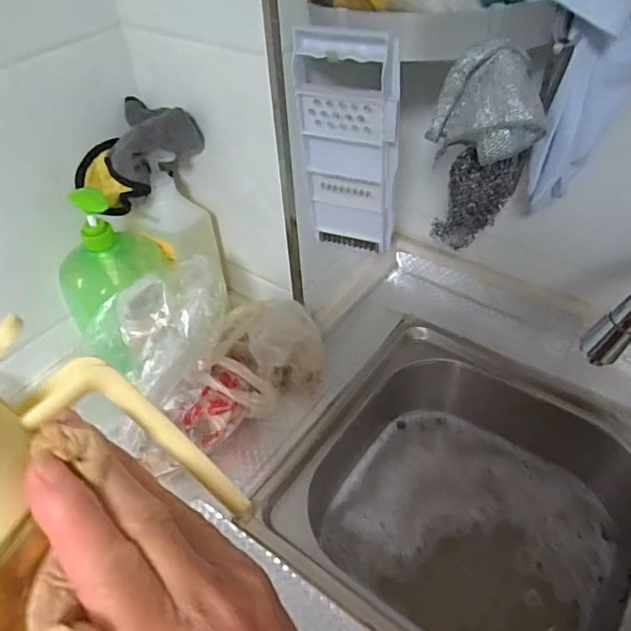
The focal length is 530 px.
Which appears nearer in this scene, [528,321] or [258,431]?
[258,431]

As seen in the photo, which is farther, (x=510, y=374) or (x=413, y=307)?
(x=413, y=307)

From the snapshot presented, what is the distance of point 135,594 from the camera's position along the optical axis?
158mm

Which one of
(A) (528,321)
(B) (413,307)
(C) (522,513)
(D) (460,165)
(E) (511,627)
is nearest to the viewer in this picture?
(D) (460,165)

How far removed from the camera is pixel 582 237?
29.06 inches

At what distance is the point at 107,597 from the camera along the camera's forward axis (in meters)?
0.15

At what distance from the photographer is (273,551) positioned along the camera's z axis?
571mm

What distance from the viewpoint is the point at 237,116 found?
0.61m

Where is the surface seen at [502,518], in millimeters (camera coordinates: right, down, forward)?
(252, 274, 717)

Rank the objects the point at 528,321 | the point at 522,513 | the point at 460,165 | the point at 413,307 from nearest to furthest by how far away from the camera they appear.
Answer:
the point at 460,165, the point at 522,513, the point at 528,321, the point at 413,307

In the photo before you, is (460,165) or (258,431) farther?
(258,431)

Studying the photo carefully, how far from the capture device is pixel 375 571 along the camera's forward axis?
2.221ft

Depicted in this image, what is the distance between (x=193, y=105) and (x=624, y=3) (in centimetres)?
44.7

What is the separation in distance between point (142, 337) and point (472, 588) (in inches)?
19.74

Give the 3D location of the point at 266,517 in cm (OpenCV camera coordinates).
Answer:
(-5.6, 23.2, 61.2)

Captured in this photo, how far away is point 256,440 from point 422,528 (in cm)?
25.3

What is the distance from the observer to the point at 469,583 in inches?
26.04

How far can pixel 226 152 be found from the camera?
2.135 ft

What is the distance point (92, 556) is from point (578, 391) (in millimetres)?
675

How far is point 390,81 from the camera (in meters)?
0.49

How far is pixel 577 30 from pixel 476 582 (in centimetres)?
61.9

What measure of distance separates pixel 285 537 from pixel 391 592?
173 mm

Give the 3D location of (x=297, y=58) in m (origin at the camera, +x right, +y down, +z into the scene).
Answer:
(-0.017, -0.243, 0.504)
